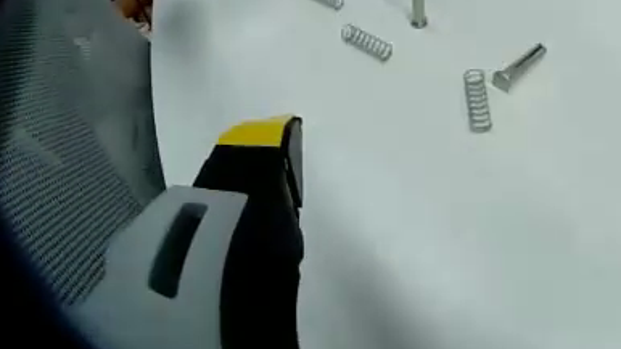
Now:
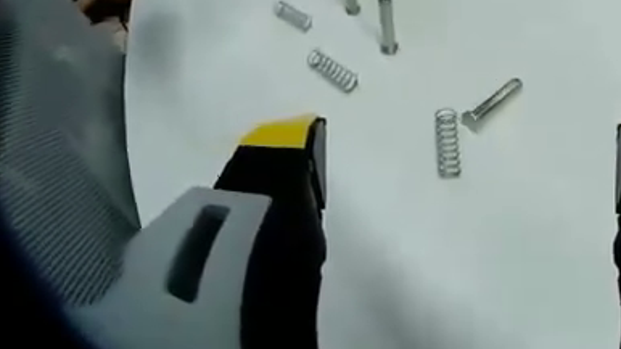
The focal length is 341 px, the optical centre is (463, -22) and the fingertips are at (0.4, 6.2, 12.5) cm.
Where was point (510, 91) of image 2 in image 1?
[535, 55]
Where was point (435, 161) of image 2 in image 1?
[465, 116]
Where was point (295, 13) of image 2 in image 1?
out of view
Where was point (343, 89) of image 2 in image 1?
[379, 57]
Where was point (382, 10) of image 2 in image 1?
out of view
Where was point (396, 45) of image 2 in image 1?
[425, 20]
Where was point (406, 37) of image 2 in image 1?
[434, 14]
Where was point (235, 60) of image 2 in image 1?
[267, 39]
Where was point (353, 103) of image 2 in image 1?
[386, 71]
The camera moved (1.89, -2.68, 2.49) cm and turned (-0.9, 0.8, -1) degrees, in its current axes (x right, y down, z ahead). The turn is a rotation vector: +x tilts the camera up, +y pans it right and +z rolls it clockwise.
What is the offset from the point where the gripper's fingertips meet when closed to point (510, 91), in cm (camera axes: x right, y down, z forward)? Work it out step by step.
Same point in image 1: (535, 55)
Lens distortion: small
Without the rotation = (535, 55) rotated by (0.9, -0.8, 1) degrees = (529, 50)
Parallax in y = 50 - 91 = -41 px
Pixels from centre = 50 - (-22) = 72 px
Depth = (focal length × move down - pixels from centre × move ahead) / parallax = (341 × (-2.68) - 72 × 2.49) / (-41) = (-913.88 - 179.28) / (-41) = -1093.16 / (-41) = 26.7 cm
Right of the camera ≈ 3.8 cm
Down from the camera ≈ 9.3 cm
Offset = (right, down, depth) - fingertips = (3.8, 9.3, 26.7) - (0.4, 6.2, 12.5) = (3.4, 3.1, 14.2) cm
Between the fingers? no
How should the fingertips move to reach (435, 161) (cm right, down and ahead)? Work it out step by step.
Same point in image 1: (465, 116)
Lens distortion: too large to triangulate
Estimated depth ≈ 20.9 cm
Right of the camera ≈ -1.9 cm
Down from the camera ≈ 12.6 cm
Offset = (right, down, depth) - fingertips = (-1.9, 12.6, 20.9) - (0.4, 6.2, 12.5) = (-2.3, 6.4, 8.4) cm
Between the fingers? no
